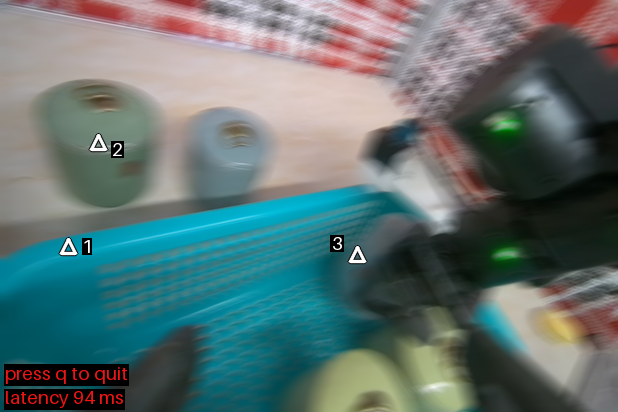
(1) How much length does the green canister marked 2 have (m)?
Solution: Best guess, 0.112 meters.
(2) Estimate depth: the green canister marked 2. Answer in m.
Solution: Around 0.224 meters.
